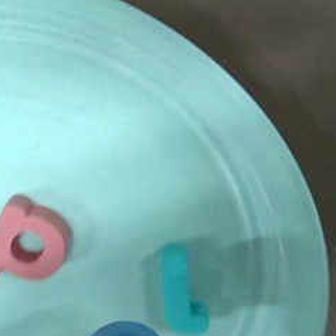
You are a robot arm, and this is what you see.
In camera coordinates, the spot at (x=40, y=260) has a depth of 18 centimetres.
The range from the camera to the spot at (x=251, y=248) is 17 centimetres.
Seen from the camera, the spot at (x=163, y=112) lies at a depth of 16 centimetres.
